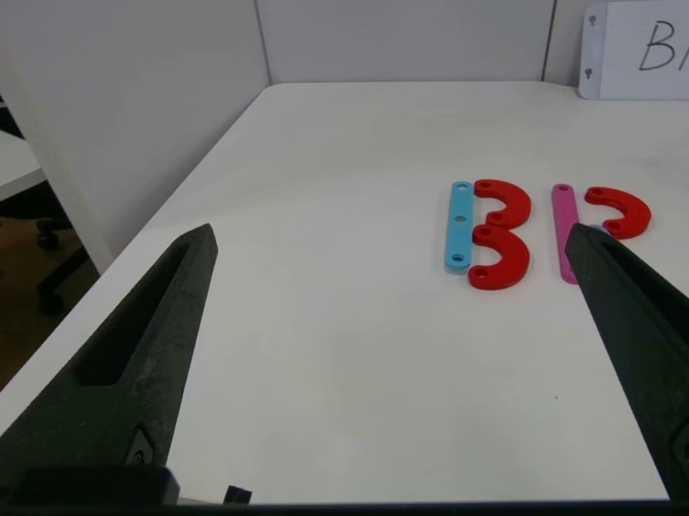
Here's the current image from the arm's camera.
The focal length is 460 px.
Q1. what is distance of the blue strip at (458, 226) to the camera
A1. 375 millimeters.

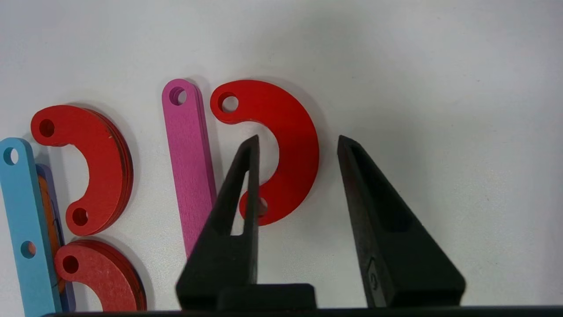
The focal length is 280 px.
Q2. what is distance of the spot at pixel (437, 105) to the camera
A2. 121 millimeters.

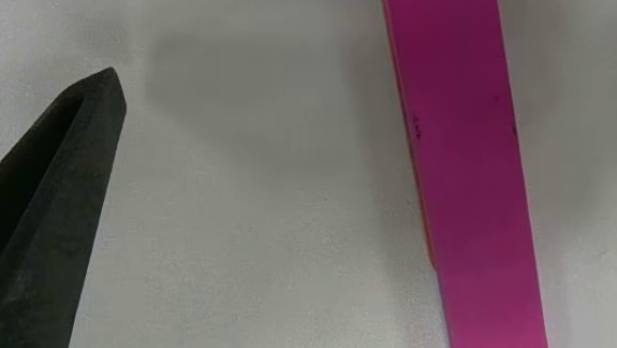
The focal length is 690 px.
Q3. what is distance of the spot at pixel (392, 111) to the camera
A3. 136 millimeters.

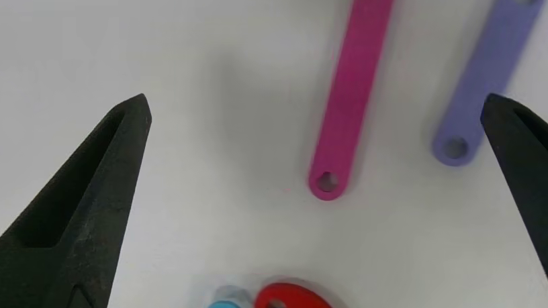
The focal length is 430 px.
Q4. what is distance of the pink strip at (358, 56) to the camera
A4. 190 millimeters.

